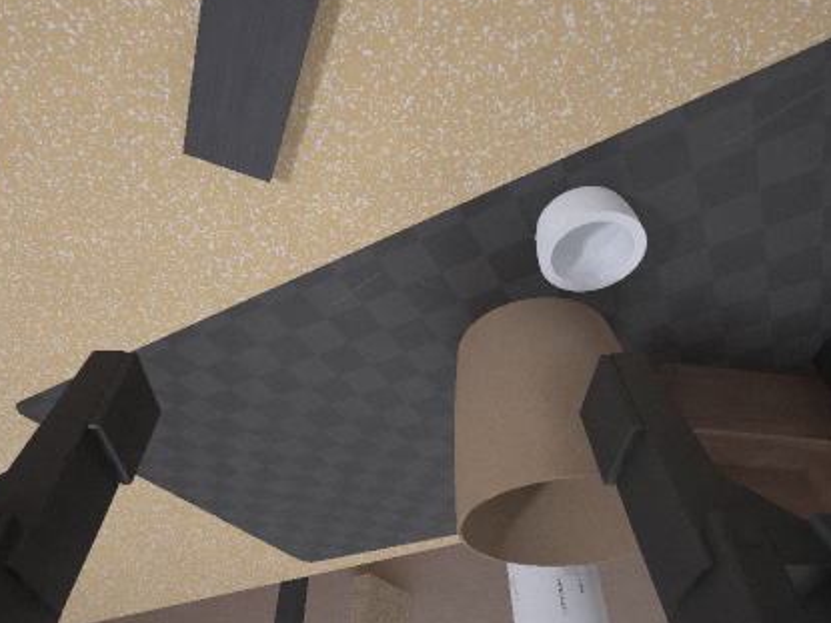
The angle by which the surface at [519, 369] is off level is 86°.
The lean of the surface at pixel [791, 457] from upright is 90°.
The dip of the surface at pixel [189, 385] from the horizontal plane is 0°.
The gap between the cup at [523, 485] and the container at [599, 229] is 2.1 cm.
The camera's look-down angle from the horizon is 44°.
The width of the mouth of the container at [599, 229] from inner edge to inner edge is 3.1 cm.
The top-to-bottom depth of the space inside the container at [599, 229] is 1.5 cm.
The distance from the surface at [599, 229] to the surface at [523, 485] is 10.7 cm.
